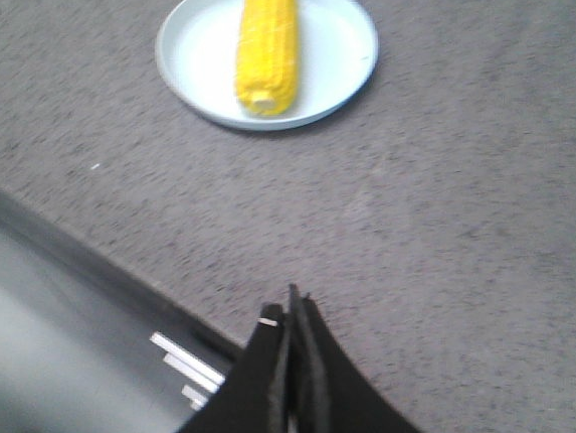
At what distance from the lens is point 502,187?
1.220 ft

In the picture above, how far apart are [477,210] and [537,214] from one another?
4.2 centimetres

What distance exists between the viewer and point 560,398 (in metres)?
0.29

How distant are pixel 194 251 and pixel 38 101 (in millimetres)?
193

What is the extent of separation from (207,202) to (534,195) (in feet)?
0.79

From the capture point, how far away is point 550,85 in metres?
0.43

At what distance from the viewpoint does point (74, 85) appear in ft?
1.35

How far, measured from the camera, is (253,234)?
1.129 feet

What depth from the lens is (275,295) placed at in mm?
321

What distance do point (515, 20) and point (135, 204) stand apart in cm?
39.1

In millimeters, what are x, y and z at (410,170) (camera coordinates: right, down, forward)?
(93, -35, 378)

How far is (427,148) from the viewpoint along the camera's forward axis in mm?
389

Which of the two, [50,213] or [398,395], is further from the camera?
[50,213]

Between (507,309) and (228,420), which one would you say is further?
(507,309)

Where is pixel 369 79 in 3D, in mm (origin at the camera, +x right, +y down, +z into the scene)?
(71, -119, 429)

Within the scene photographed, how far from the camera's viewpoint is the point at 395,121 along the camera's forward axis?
0.40 m

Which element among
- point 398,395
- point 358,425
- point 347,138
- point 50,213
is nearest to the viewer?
point 358,425

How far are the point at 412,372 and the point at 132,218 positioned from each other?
0.21 meters

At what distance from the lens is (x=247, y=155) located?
0.38 m

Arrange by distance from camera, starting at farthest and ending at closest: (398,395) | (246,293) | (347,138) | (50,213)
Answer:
(347,138)
(50,213)
(246,293)
(398,395)

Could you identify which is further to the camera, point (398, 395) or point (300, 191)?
point (300, 191)

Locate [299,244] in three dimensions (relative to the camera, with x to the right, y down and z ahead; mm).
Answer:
(8, 19, 341)

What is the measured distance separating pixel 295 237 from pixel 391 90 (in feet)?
0.55
